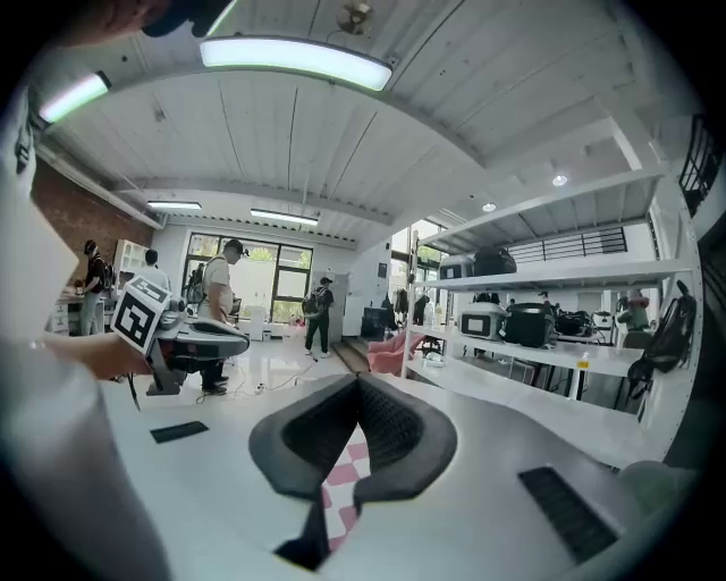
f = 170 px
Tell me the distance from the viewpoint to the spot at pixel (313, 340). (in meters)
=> 3.59 m
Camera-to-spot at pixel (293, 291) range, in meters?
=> 4.42 m
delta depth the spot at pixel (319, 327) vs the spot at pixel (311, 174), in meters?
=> 1.35 m
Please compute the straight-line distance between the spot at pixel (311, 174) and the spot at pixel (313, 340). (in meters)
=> 3.17 m
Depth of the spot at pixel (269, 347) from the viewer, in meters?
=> 3.29 m
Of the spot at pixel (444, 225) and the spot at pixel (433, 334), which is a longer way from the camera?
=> the spot at pixel (444, 225)
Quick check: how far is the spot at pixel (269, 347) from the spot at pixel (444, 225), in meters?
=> 7.57 m
